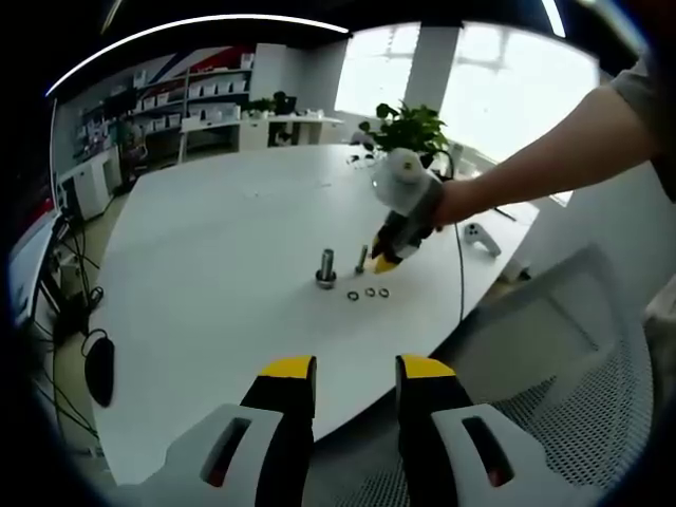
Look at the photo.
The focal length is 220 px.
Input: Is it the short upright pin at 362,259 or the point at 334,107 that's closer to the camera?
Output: the short upright pin at 362,259
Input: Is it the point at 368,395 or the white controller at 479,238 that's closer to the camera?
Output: the point at 368,395
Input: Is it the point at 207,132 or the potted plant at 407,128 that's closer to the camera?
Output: the potted plant at 407,128
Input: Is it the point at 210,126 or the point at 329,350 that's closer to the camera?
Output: the point at 329,350
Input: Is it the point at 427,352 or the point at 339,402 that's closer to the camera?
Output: the point at 339,402
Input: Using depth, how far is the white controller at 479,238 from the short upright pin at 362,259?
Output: 37.8 centimeters
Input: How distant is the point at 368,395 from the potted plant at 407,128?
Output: 101.4 centimeters
